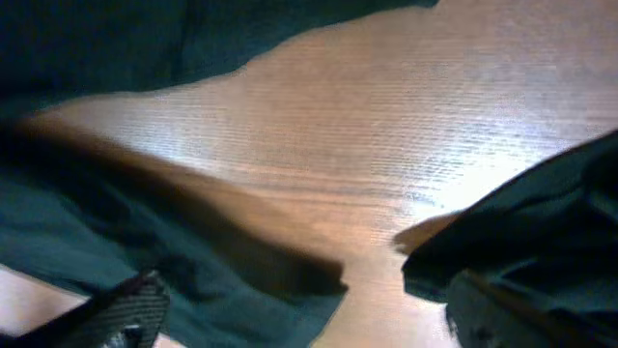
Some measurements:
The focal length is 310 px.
Must the end effector translate rightward to align with the hem at pixel (222, 280)?
1. Yes
2. No
2. No
I need the approach-axis distance from the fingertips to the hem at pixel (222, 280).
1. 22.1 centimeters
2. 10.6 centimeters
3. 46.1 centimeters
2. 10.6 centimeters
